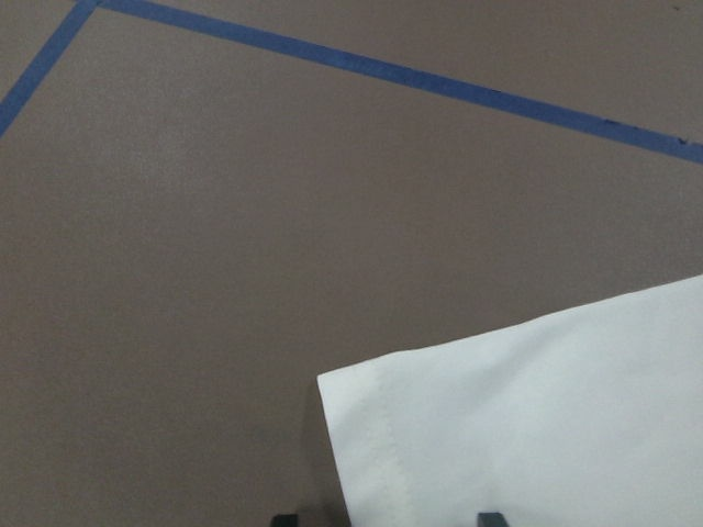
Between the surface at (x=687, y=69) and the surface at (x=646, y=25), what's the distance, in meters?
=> The distance is about 0.029 m.
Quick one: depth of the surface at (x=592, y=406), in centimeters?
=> That's 16.5 cm.
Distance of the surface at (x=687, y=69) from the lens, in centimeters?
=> Looks like 22.2 cm.
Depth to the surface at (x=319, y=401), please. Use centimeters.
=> Somewhere near 16.7 cm.
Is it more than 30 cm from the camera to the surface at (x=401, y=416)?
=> No
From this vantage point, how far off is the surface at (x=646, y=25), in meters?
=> 0.232 m, roughly.
